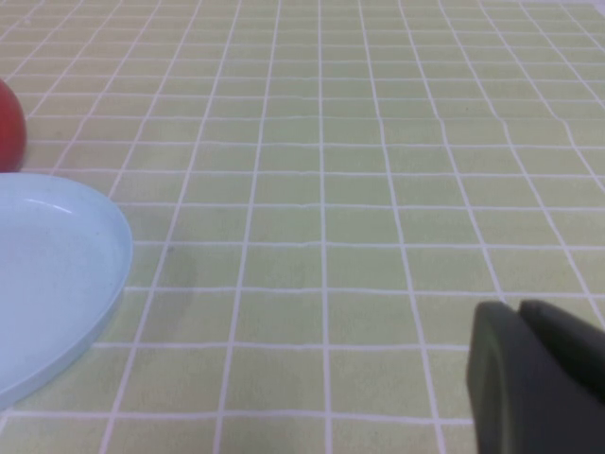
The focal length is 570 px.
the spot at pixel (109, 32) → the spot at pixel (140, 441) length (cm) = 46.9
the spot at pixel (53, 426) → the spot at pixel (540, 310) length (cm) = 22.6
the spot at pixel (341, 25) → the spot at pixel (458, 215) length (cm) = 32.2
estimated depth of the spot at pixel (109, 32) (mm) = 591
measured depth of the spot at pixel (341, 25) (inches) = 23.9
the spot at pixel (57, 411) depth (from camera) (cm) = 26.4
